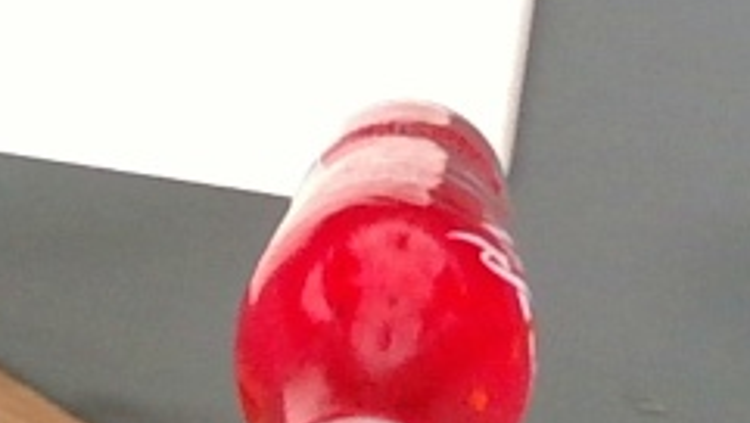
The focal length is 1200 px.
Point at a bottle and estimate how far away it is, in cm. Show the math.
Pixel: (384, 331)
Endpoints: (243, 409), (520, 412)
Apparent size = sqrt((520 - 243)^2 + (412 - 409)^2) = 277 px
Physical size ≈ 4.3 cm
Distance from the camera = focal length * physical size / apparent size = 1200 * 4.3 / 277 = 18.6 cm
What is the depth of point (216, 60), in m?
0.606
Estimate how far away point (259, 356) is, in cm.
18.1
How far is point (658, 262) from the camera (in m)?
0.610
